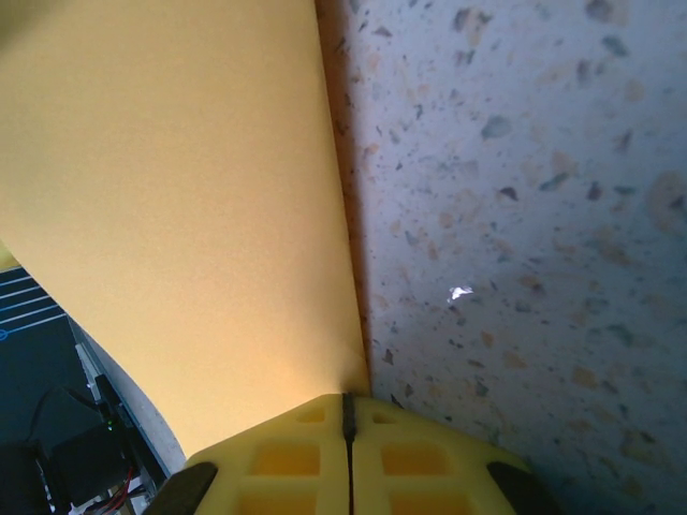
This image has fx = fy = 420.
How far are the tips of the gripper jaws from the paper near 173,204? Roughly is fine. 61 mm
